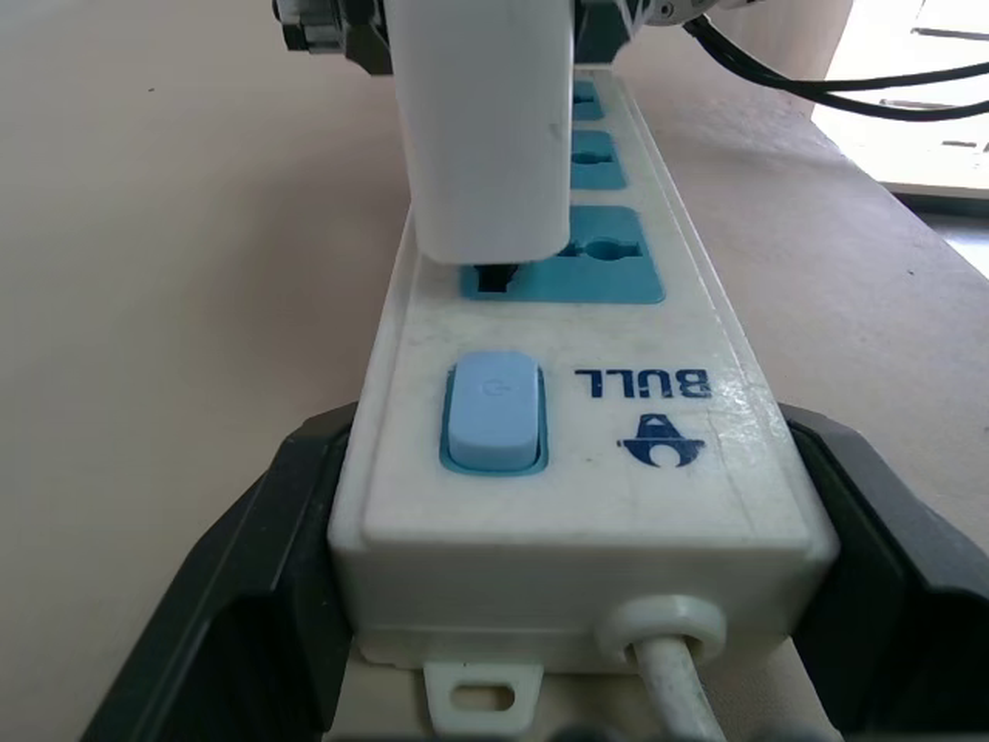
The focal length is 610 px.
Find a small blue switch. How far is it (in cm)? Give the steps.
Position in the image: (492, 416)
Opposite edges: (448, 411), (540, 411)
Size in pixels = 540 - 448 = 92 px
Physical size ≈ 1.1 cm
Distance from the camera = focal length · physical size / size in pixels = 610 · 1.1 / 92 = 7.3 cm
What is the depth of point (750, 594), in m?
0.07
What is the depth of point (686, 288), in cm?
10.1
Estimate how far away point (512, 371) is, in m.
0.08
